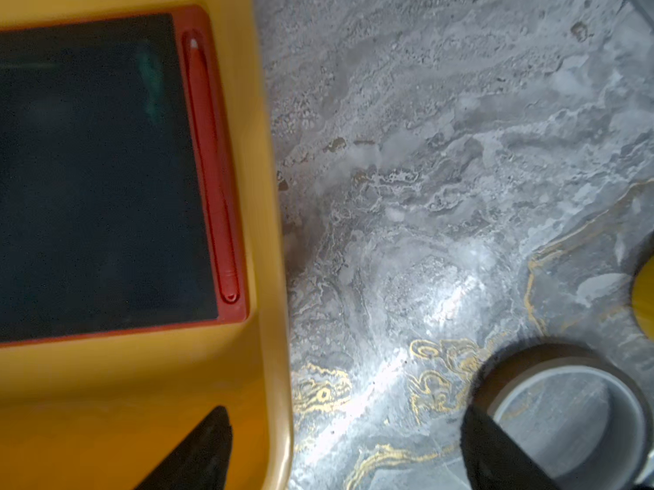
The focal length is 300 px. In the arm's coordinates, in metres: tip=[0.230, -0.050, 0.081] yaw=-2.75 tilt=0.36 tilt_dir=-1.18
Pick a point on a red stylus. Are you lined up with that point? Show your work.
Red stylus: at (195, 61)
Going straight down, the gripper lands at: (352, 341)
Offset right in the image ≈ -0.077 m
Offset up in the image ≈ 0.133 m
Image right, in the arm's axes = (cos(yaw), sin(yaw)) = (cos(-2.75), sin(-2.75)) = (-0.924, -0.382)
Image up, in the arm's axes = (-sin(yaw), cos(yaw)) = (0.382, -0.924)
Move = offset right × image right + offset up × image up = -0.077 × (-0.924, -0.382) + 0.133 × (0.382, -0.924) = (0.122, -0.093) m
Goal = tip + move = (0.230, -0.050) + (0.122, -0.093) = (0.352, -0.143) m
Length of the move = √(0.122² + (-0.093)²) = 0.153 m
Lined up (within 0.02 m)? 0.153 ≥ 0.02, so no
